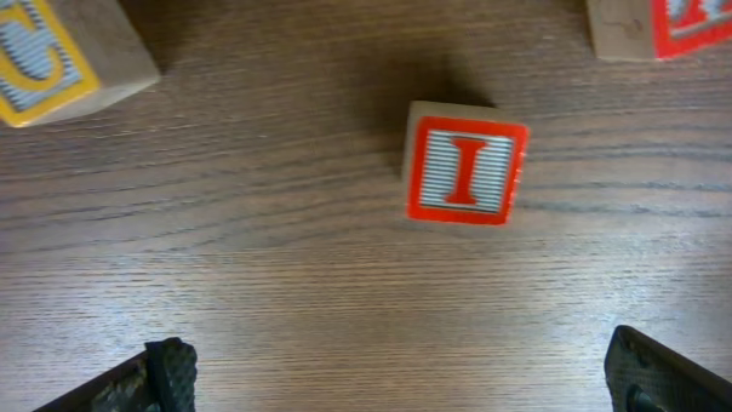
Q: Relative to the gripper's current aim, how far over and up or down is the red-faced cube at pixel <467, 141>?
A: 0.8 in to the right and 1.8 in up, roughly.
Q: how much up/down does the arm need to go, in the gripper's own frame, to face the wooden cube at pixel <76, 62> straight on
A: Around 2.5 in up, I think.
Q: Give the horizontal offset in the image from the fingertips to the wooden cube at pixel <76, 62>.
A: Something like 3.0 in to the left.
Q: Measured only along the gripper's pointing direction, how far away from the fingertips is the red-faced cube at pixel <467, 141>?
A: Looks like 1.3 in.
Q: In the direction the fingers point, how far is the wooden cube at pixel <76, 62> ahead of the jaws?
A: The wooden cube at pixel <76, 62> is 1.3 in ahead.
